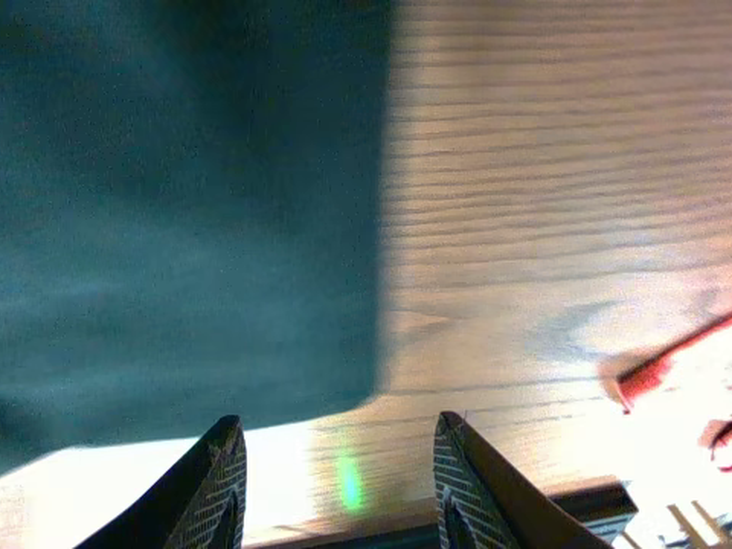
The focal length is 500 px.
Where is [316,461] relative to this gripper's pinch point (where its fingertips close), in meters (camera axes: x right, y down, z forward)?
(-0.020, 0.063, 0.162)

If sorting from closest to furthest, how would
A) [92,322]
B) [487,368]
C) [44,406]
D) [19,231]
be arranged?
[19,231]
[92,322]
[44,406]
[487,368]

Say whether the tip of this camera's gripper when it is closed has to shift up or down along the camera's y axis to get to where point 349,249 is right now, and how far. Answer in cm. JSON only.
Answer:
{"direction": "up", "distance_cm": 4.3}

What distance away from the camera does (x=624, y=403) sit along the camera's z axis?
0.28m

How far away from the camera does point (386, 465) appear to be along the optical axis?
0.907ft

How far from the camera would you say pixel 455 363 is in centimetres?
22.8

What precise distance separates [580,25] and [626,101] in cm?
3.3

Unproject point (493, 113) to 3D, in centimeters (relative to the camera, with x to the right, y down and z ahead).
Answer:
(3.8, -4.8, 15.0)

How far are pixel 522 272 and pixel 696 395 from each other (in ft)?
0.51

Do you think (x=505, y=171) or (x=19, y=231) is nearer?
(x=19, y=231)

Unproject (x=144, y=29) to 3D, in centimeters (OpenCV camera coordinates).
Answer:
(-5.2, -5.8, 11.3)

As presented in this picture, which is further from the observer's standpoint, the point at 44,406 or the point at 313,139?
the point at 44,406

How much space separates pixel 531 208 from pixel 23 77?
0.514ft

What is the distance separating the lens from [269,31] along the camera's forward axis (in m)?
0.12

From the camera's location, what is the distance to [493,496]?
0.209ft

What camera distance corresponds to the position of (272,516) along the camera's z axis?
0.28 metres

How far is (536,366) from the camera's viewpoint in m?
0.25

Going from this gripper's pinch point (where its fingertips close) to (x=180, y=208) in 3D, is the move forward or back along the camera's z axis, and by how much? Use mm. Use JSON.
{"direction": "forward", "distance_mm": 50}

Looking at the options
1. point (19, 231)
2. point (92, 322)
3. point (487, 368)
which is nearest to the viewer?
point (19, 231)

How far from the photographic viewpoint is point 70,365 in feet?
0.57

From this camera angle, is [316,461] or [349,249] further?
[316,461]

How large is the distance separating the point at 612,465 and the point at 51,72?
0.39 meters

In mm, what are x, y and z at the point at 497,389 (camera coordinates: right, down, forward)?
(65, 58, 252)

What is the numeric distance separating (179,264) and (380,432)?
0.14m

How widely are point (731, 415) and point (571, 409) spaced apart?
0.331ft

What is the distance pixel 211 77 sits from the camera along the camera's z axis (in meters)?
0.12

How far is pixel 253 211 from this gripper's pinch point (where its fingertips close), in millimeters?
83
